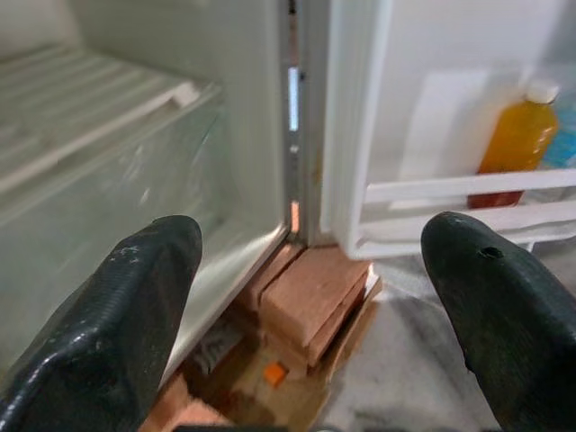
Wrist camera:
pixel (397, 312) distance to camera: 760 mm.
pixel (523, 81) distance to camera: 419 mm.
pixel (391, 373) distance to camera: 672 mm.
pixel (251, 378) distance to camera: 656 mm.
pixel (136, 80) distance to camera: 418 mm.
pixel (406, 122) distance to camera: 452 mm.
